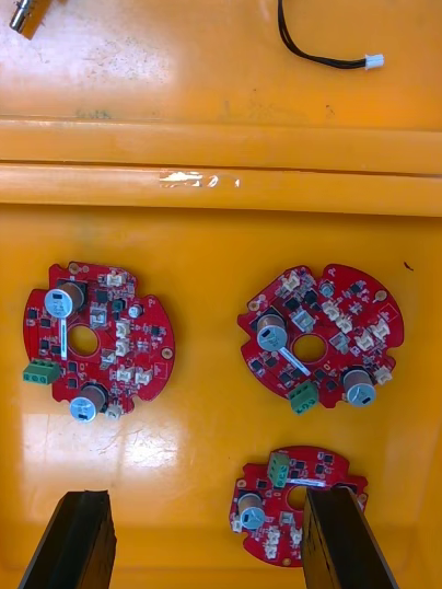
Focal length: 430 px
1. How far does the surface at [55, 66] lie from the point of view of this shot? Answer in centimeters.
21 centimeters.
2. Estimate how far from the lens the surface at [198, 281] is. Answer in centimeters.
24 centimeters.
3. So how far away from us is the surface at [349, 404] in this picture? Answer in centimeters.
27 centimeters.
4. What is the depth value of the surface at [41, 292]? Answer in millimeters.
241 millimeters.
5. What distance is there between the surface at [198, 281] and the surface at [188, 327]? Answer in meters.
0.03 meters.
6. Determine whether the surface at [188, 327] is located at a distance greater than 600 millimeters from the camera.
No.
